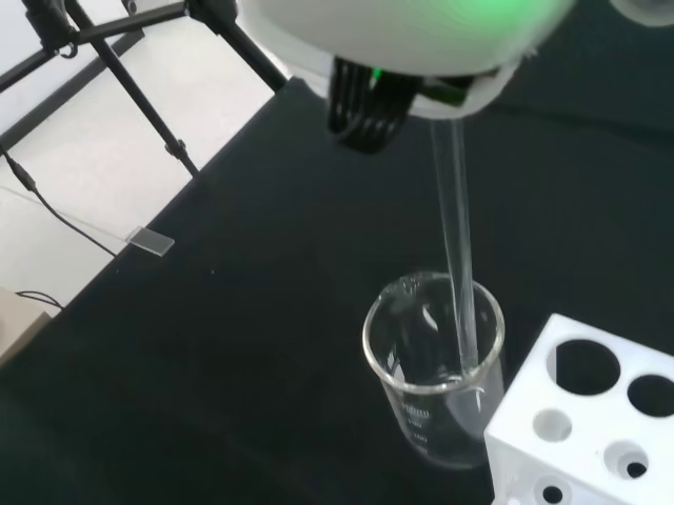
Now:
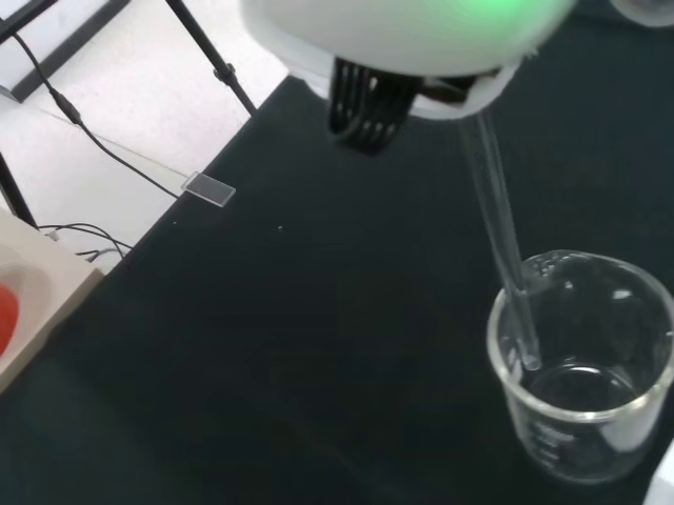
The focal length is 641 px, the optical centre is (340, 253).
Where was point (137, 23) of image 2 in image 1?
[95, 103]
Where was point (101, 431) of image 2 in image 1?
[43, 453]
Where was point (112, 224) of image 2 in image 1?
[61, 293]
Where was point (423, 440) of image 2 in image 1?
[327, 443]
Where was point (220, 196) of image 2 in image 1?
[160, 246]
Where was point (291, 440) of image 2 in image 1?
[214, 450]
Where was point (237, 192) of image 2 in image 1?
[176, 243]
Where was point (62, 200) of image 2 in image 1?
[12, 270]
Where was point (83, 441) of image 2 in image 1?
[26, 462]
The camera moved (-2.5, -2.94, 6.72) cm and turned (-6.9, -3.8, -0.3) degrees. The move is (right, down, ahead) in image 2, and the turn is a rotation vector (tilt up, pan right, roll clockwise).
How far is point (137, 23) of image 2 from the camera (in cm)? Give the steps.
Same point in image 1: (95, 103)
Lens distortion: small
Corrected for the turn = (95, 103) rotated by (6.9, 3.8, 0.3) degrees = (136, 22)
Shift in x = 136 - 137 = -1 px, too small to triangulate
Depth by eye: about 209.1 cm
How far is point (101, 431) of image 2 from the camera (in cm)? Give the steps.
Same point in image 1: (43, 453)
Lens distortion: small
Corrected for the turn = (43, 453) rotated by (6.9, 3.8, 0.3) degrees = (100, 365)
Shift in y = 365 - 431 = -66 px
Pixels from centre = 365 - 253 = 112 px
Depth = (focal length * move down - pixels from centre * move ahead) / shift = (641 * (-2.94) - 112 * 6.72) / (-66) = (-1884.54 - 752.64) / (-66) = -2637.18 / (-66) = 40.0 cm
